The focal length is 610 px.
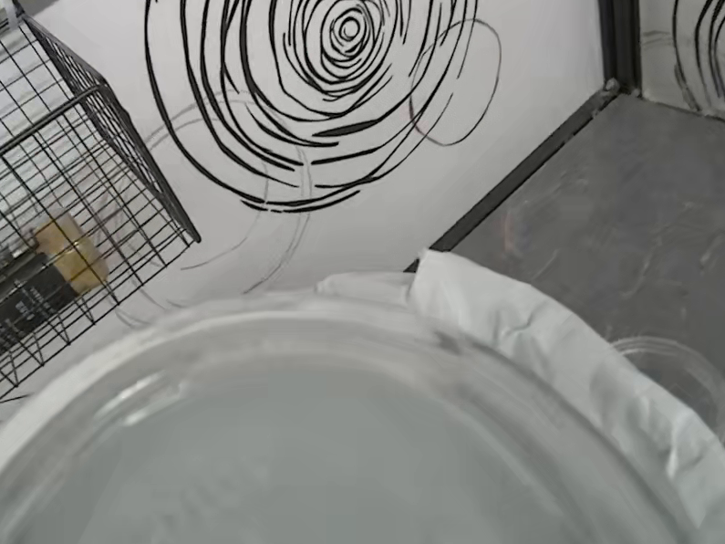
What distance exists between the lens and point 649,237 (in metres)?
0.578

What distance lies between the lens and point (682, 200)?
1.938 feet

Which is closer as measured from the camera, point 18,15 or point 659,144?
point 18,15

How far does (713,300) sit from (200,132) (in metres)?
0.425

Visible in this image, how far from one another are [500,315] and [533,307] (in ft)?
0.038

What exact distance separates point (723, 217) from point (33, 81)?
1.837 ft

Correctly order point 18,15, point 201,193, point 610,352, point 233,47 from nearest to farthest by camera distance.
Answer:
1. point 610,352
2. point 18,15
3. point 233,47
4. point 201,193

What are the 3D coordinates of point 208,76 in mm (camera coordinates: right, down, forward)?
(-119, -140, 443)

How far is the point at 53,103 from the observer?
1.145ft

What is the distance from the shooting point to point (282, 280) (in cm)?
57.5

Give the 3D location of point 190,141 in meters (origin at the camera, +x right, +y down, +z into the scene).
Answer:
(-0.137, -0.096, 0.459)

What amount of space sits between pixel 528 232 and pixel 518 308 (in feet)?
1.369

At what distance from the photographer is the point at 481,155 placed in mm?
664

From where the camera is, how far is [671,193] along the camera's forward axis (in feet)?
1.967

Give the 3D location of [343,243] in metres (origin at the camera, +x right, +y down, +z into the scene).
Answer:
(-0.022, -0.029, 0.600)

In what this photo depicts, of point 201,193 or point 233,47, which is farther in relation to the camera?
point 201,193

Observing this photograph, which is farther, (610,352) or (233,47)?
(233,47)

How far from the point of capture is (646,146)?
641 mm

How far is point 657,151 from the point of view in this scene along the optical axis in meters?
0.634

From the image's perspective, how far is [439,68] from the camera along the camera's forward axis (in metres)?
0.577

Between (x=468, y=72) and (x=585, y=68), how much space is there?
180mm

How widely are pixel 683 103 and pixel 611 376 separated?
0.631 m

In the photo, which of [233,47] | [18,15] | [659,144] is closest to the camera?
[18,15]
